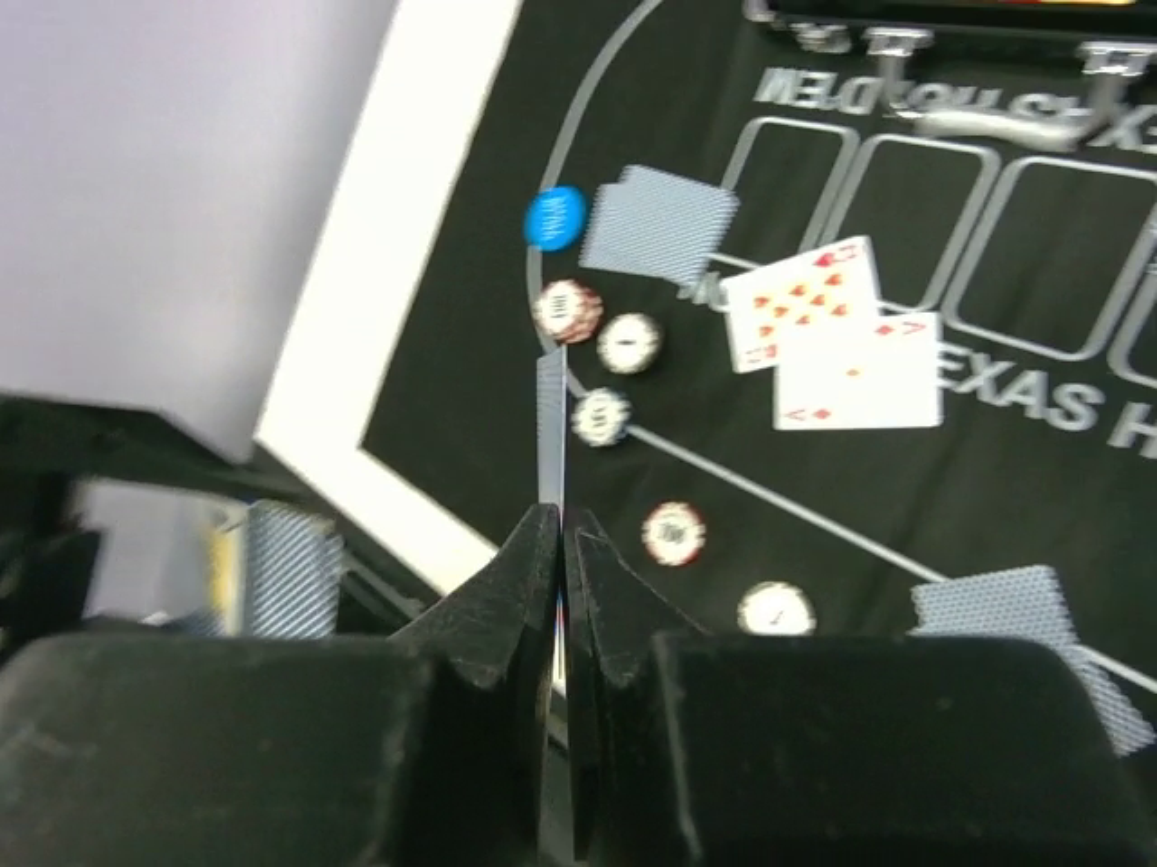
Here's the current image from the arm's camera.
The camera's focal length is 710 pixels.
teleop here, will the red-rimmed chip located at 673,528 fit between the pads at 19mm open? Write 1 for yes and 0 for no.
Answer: 0
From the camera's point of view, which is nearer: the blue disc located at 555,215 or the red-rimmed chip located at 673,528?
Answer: The red-rimmed chip
